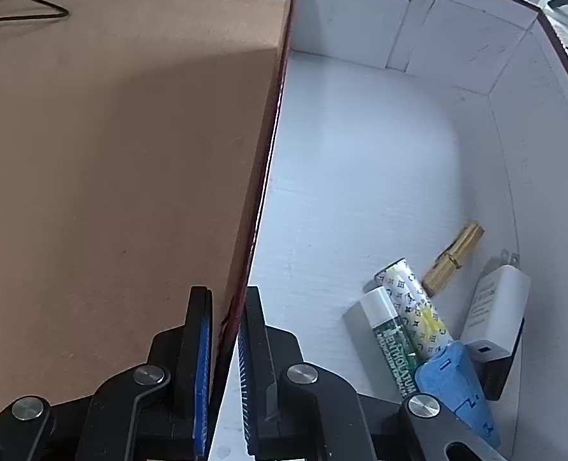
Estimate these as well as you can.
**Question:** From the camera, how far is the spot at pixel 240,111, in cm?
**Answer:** around 25.7 cm

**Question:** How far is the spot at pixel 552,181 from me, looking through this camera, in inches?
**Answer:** around 8.2 in

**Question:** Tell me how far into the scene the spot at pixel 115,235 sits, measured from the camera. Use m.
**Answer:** around 0.210 m

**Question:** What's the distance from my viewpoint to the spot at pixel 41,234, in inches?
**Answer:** around 8.0 in

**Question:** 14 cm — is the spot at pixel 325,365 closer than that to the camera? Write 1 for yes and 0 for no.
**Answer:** 0

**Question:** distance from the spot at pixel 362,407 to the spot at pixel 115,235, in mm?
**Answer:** around 177 mm

